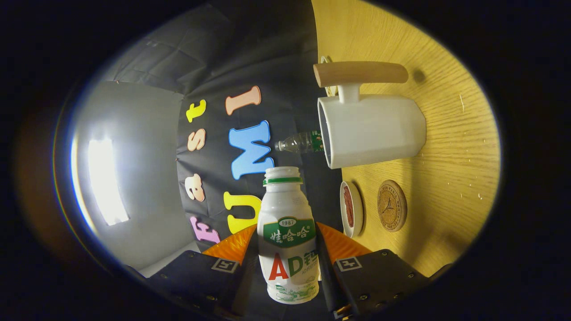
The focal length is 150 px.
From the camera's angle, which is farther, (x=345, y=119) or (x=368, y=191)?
(x=368, y=191)

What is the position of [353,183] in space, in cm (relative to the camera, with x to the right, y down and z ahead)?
(19.5, 6.1, 41.9)

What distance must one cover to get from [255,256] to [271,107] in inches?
34.49

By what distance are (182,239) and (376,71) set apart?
78.74 inches

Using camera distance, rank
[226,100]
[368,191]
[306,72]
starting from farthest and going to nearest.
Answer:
[226,100], [306,72], [368,191]

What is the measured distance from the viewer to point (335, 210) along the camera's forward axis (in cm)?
73.5

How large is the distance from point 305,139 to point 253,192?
58.9cm

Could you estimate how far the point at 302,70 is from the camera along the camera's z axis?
75.3 cm

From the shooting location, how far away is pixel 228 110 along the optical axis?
88.1cm

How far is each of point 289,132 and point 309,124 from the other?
0.122 m

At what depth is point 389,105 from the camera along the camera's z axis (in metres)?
0.113

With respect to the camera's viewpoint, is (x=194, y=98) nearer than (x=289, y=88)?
No

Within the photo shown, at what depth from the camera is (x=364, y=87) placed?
0.214 metres

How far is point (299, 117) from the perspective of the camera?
78.1cm

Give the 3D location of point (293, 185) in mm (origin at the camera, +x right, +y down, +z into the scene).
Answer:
(3, 18, 122)

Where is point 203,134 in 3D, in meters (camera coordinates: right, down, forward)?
(-0.651, -0.273, 0.933)

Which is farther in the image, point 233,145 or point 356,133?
point 233,145

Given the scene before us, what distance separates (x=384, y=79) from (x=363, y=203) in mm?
338

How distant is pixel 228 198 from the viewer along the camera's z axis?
0.881 m

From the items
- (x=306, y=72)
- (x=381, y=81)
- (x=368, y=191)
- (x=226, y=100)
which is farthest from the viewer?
(x=226, y=100)

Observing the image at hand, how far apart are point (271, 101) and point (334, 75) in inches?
32.47

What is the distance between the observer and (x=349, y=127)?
0.400ft

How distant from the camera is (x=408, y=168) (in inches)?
5.73
